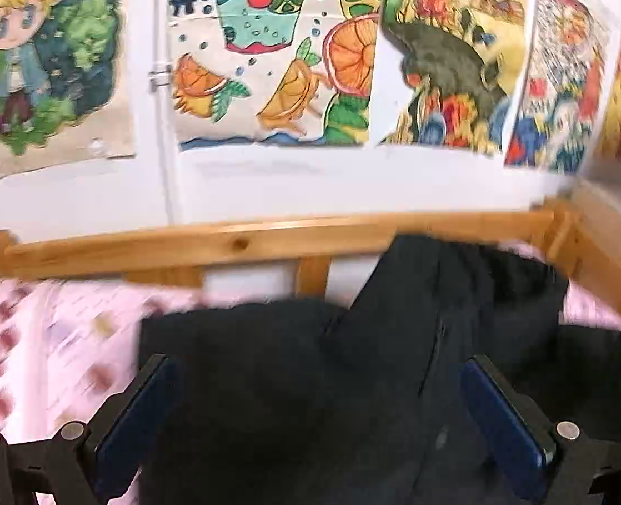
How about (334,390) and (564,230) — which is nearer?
(334,390)

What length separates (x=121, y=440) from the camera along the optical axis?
0.217 ft

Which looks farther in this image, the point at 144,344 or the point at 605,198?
the point at 605,198

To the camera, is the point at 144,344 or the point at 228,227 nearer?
the point at 144,344

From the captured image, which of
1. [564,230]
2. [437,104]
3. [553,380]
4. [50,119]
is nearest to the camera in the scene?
[553,380]

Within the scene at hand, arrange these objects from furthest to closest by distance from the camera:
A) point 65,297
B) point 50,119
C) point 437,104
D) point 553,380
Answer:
point 437,104
point 50,119
point 553,380
point 65,297

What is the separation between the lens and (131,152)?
39.0cm

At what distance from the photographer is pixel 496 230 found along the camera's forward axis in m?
0.514

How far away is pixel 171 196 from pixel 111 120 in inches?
5.36

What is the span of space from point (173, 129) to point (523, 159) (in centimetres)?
57.7

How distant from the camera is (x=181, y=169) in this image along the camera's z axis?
16.62 inches

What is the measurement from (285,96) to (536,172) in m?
0.493

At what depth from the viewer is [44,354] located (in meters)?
0.180

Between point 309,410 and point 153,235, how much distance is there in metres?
0.305

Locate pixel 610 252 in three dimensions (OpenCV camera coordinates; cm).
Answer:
(55.4, -0.5, 45.5)

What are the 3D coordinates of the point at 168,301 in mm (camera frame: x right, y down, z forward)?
(-119, 40, 268)

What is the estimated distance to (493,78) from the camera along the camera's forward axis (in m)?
0.422

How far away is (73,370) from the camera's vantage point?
0.615 ft

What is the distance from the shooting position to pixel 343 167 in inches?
18.53

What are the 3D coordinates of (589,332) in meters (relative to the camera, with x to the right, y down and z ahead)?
(0.300, 0.084, 0.273)

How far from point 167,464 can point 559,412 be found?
1.031 ft

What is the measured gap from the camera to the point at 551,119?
48.2 centimetres

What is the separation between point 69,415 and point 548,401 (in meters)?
0.385
